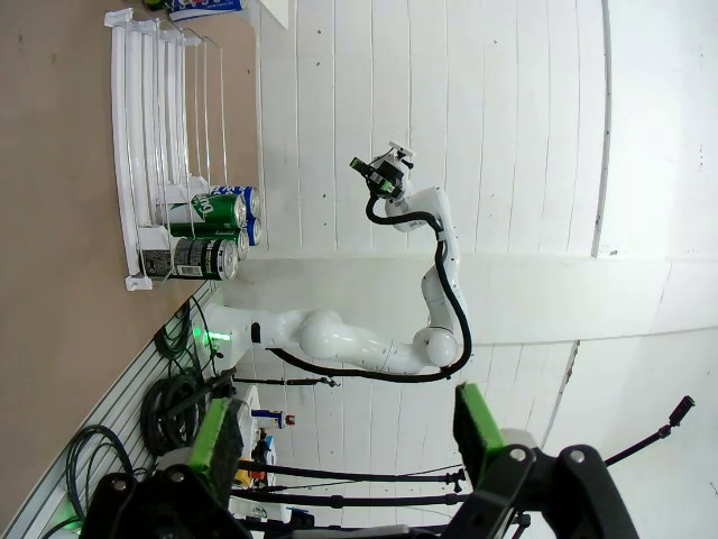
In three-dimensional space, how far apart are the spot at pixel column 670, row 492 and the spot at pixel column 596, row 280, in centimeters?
around 293cm
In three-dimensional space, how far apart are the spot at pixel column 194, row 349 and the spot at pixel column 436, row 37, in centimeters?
around 185cm
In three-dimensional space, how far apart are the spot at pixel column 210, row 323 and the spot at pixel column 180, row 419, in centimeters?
around 29cm
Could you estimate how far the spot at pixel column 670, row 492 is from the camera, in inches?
around 113in
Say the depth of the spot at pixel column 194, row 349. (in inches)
around 40in
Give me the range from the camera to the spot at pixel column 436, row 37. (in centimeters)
around 184cm
